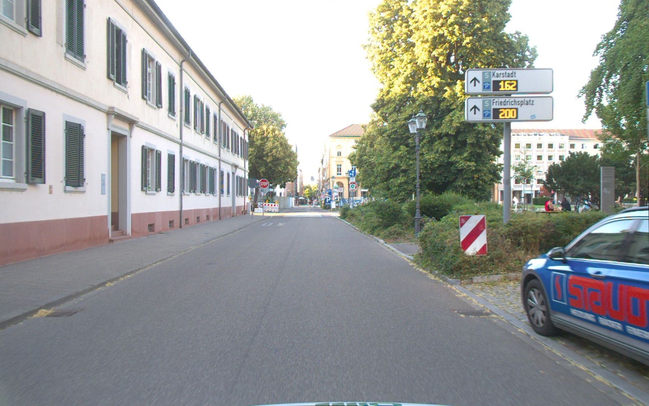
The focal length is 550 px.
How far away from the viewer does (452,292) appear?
31.0 ft

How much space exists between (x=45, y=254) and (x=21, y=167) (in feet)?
6.93

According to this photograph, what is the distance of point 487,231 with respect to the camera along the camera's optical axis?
10705 mm

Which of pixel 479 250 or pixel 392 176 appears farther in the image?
pixel 392 176

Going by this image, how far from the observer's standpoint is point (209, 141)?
113 feet

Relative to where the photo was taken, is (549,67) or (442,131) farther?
(442,131)

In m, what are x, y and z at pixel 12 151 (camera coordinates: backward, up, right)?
(-12.15, 1.02, -7.06)

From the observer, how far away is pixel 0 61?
36.5ft

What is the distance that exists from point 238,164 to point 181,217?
62.8ft

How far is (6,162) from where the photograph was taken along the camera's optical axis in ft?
38.8

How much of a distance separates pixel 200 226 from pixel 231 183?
14.8m

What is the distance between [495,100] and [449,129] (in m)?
29.4

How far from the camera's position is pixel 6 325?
6.85 m

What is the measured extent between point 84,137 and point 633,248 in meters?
14.3

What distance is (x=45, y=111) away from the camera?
517 inches

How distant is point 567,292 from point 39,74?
12252 millimetres

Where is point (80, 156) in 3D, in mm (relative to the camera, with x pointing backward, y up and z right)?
(-14805, 1126, -6774)

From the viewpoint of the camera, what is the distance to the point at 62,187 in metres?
14.0

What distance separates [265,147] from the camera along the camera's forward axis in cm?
6866

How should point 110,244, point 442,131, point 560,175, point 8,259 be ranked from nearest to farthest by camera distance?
point 8,259
point 110,244
point 442,131
point 560,175

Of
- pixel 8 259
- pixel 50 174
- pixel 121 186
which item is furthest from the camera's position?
pixel 121 186

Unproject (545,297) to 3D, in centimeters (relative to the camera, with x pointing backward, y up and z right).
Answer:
(-637, -109, 252)

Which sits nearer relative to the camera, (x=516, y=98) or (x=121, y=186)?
(x=516, y=98)
